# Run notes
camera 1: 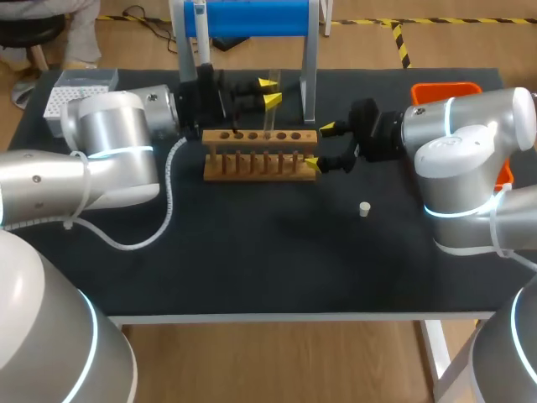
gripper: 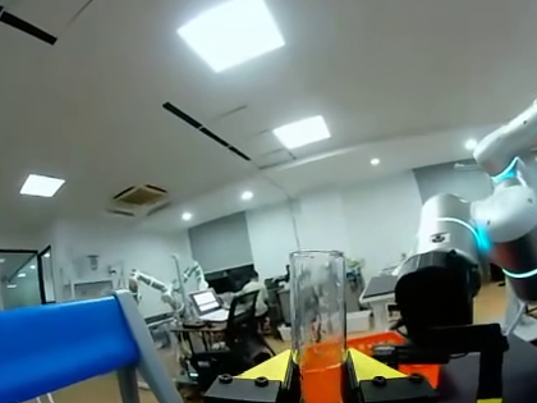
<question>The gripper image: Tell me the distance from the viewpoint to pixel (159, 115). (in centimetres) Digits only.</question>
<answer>237</answer>
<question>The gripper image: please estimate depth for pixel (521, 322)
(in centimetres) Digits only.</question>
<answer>141</answer>
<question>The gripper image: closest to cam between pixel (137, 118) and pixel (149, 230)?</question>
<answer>pixel (137, 118)</answer>
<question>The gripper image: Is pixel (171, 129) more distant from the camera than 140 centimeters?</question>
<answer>Yes.</answer>
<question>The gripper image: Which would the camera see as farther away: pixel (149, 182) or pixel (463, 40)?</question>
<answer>pixel (149, 182)</answer>
